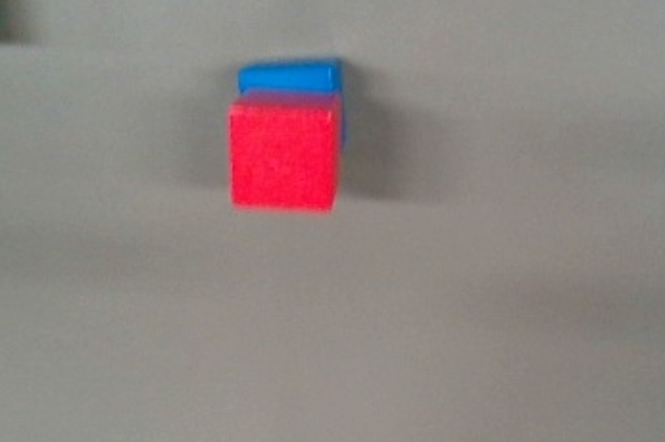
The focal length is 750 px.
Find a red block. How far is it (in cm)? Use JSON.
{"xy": [281, 135], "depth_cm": 35.4}
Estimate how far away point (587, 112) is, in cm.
42.8
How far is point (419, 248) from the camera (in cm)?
46.9
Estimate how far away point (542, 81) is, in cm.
42.3
